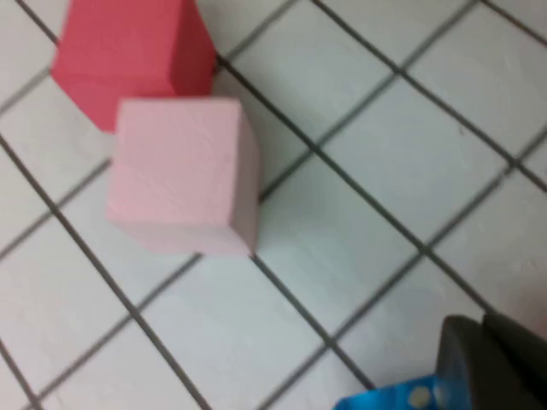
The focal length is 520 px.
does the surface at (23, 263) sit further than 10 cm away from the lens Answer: yes
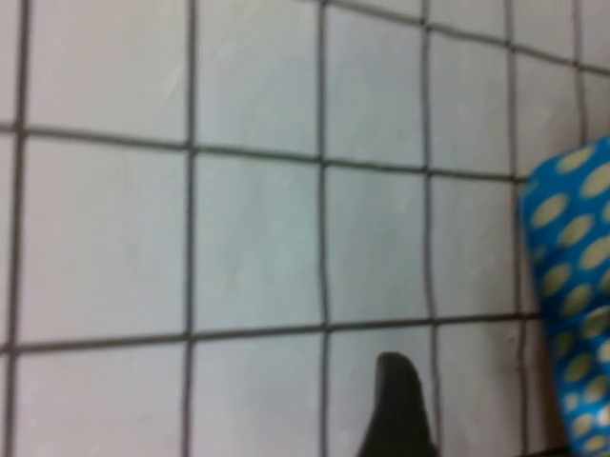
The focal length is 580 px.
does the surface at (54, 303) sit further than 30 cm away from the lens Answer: no
